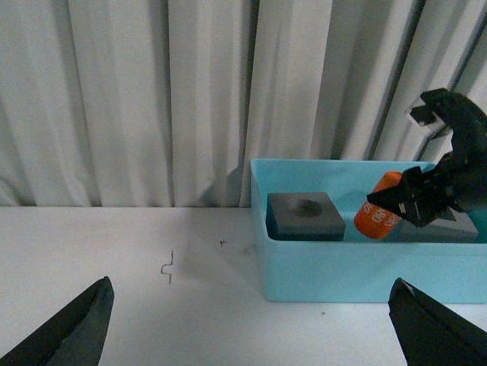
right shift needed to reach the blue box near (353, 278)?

Yes

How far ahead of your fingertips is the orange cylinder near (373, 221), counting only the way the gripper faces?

29.1 centimetres

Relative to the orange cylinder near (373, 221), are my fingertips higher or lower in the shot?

Lower

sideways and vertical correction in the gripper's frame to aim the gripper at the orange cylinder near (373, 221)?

Right by 19.7 centimetres; down by 16.1 centimetres

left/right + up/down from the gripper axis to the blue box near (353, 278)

Right by 16.2 centimetres; down by 20.9 centimetres

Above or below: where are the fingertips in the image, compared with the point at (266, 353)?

Above

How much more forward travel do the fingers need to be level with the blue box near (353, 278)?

23.9 centimetres

